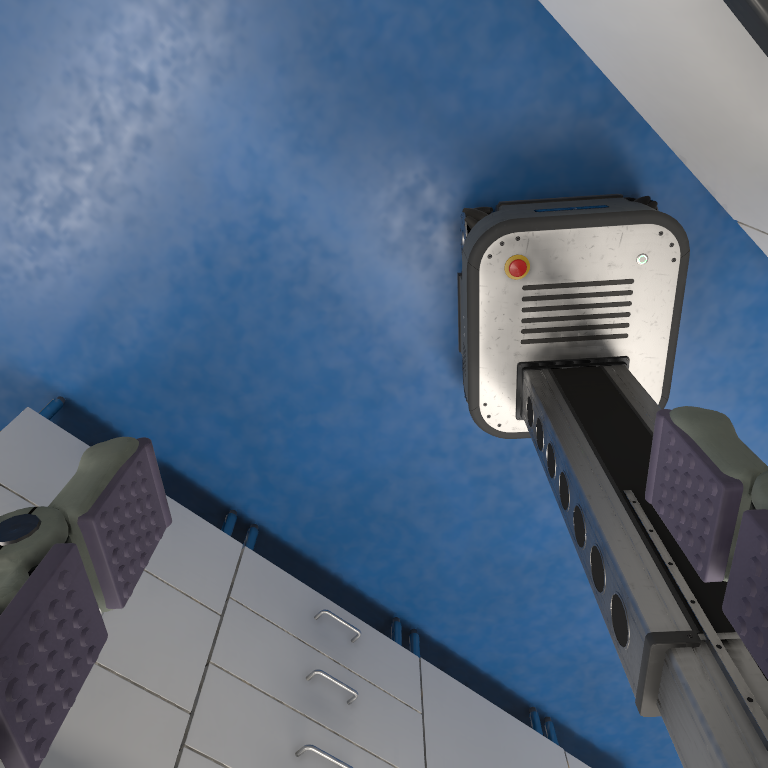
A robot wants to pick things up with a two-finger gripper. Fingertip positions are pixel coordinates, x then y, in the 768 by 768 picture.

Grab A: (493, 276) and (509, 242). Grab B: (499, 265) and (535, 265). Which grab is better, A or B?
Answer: B

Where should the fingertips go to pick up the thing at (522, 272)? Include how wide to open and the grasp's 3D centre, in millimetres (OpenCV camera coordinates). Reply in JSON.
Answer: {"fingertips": [[504, 276], [530, 258]], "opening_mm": 56, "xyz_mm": [248, -218, 1176]}

